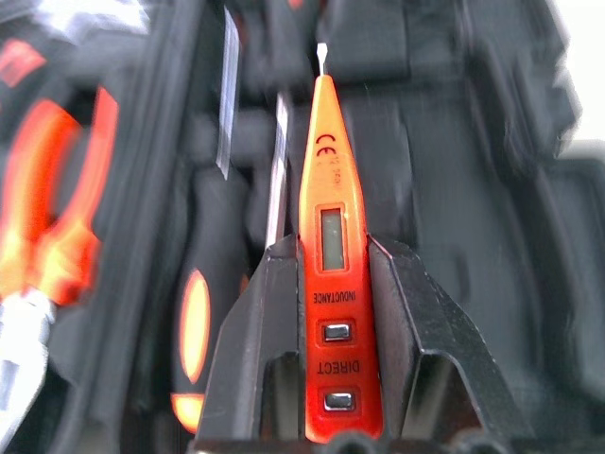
Comparing the tester screwdriver at pixel (332, 236) and the spot at pixel (151, 177), the smaller distance from the camera belongs to the tester screwdriver at pixel (332, 236).
From the viewpoint of this photo, the spot at pixel (579, 299) is 0.093 metres away.
Seen from the camera, the spot at pixel (412, 221) lies at a depth of 0.119 metres.
From the lens, the spot at pixel (562, 88) is about 0.110 metres away.
From the lens, the spot at pixel (297, 36) is about 0.142 metres away.
Comparing the spot at pixel (359, 389) with the spot at pixel (58, 310), the nearer to the camera is the spot at pixel (359, 389).
